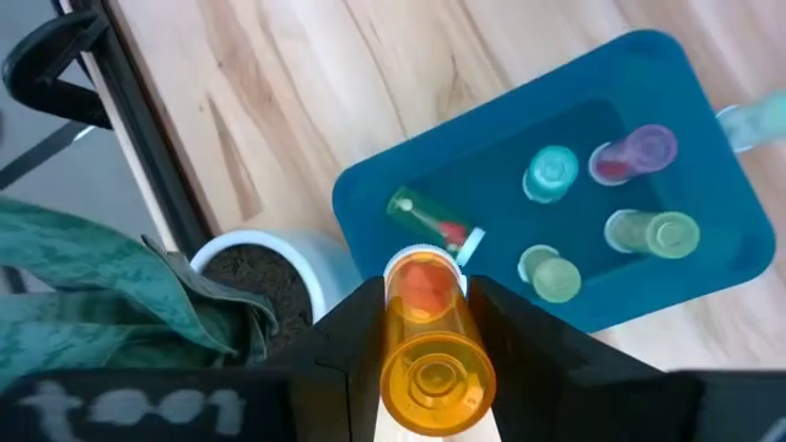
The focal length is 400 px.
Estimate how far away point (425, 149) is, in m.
0.214
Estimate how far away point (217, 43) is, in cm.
30.6
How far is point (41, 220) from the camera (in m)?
0.093
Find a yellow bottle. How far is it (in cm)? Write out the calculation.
Location: (437, 381)
Endpoints: (386, 340), (480, 340)
Apparent size = 480 - 386 = 94 px
Physical size ≈ 1.9 cm
Distance = focal length × physical size / apparent size = 400 × 1.9 / 94 = 8.1 cm
